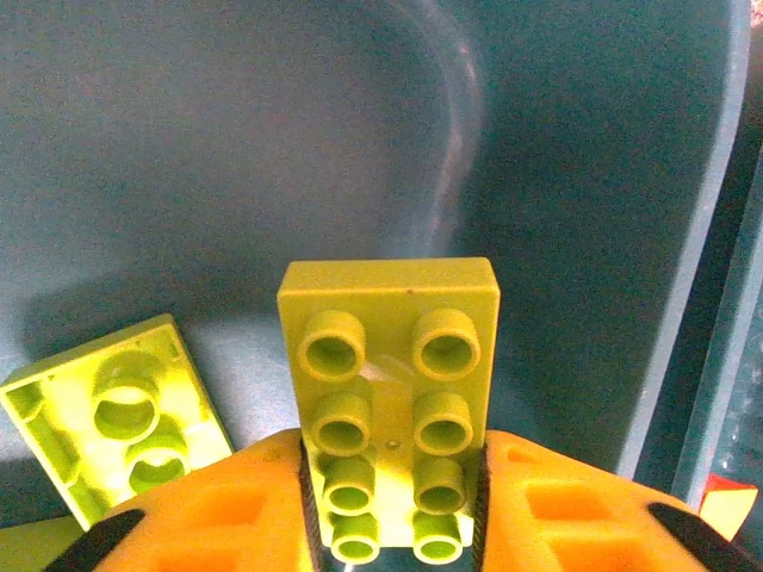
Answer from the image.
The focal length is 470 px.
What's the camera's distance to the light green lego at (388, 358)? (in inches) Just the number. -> 3
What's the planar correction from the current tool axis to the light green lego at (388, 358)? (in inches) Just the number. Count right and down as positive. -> [+0, -1]
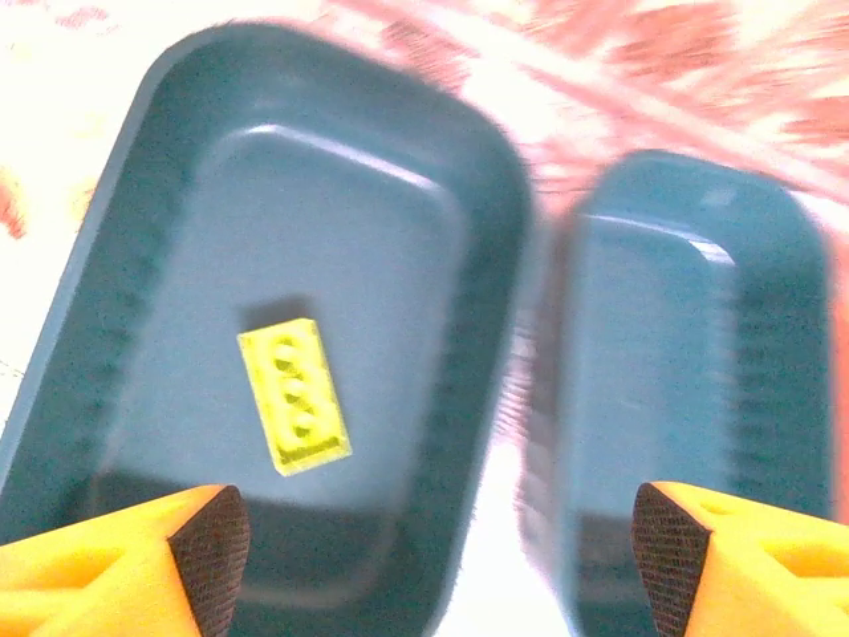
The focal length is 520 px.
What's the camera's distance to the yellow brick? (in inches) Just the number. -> 9
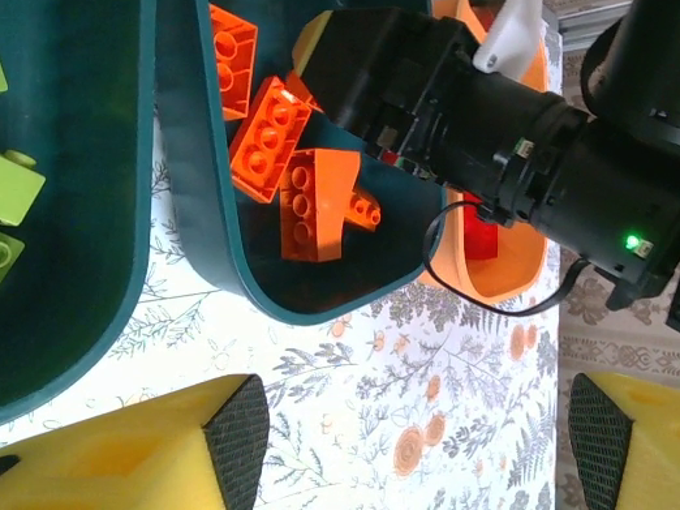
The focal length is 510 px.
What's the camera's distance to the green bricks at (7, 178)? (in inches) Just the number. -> 7
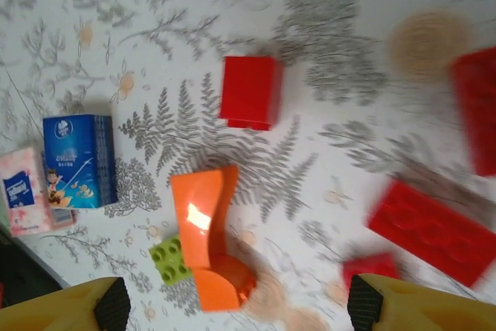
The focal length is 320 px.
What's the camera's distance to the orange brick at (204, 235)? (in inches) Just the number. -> 8
